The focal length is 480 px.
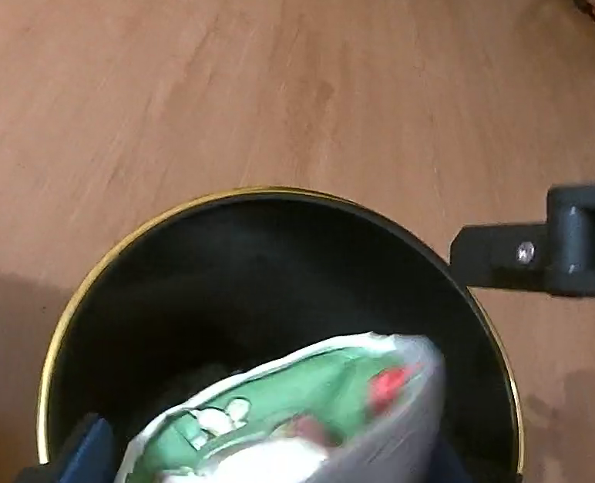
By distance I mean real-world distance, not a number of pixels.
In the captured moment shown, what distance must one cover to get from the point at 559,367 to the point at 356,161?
1.350ft

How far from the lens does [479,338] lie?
0.252 meters

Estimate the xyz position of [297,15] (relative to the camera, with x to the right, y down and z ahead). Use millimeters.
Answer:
(6, -409, 789)

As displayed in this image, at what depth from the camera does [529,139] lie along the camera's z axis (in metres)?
0.846

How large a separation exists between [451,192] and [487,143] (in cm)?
18.0

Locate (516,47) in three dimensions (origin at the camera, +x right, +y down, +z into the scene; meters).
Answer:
(0.571, -0.514, 1.072)

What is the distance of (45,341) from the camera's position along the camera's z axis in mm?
395

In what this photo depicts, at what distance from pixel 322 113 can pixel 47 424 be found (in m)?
0.582

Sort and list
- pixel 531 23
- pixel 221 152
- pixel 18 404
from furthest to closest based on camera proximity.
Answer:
pixel 531 23 → pixel 221 152 → pixel 18 404

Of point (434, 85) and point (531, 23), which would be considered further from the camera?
point (531, 23)

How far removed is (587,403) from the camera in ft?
1.917

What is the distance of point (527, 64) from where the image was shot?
3.417ft

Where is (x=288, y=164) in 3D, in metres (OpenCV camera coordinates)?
(-0.010, -0.097, 0.595)

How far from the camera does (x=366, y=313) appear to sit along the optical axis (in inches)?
11.50

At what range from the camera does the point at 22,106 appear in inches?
20.35

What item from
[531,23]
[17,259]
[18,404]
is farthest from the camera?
[531,23]

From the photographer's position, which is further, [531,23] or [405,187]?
[531,23]

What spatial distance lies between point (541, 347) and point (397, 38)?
61.9 cm

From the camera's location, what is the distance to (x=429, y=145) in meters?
0.712

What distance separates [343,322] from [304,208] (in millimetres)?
85

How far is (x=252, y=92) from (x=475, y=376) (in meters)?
0.510

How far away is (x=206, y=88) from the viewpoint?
62.1 centimetres

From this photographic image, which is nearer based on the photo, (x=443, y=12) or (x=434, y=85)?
(x=434, y=85)
